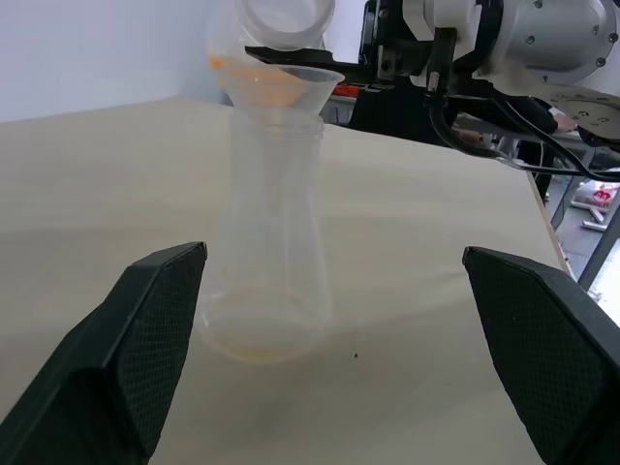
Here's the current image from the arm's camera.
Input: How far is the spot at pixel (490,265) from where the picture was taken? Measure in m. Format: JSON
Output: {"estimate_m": 0.088}
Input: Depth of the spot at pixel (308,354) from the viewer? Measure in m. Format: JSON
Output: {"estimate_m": 0.222}
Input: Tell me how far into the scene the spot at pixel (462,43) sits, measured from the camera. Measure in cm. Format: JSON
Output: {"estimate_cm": 19.7}
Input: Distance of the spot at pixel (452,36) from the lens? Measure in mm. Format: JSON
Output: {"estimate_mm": 191}
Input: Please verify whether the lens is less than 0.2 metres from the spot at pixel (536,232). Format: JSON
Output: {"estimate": false}
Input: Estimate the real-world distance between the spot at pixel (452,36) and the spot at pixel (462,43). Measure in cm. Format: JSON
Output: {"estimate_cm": 0.9}
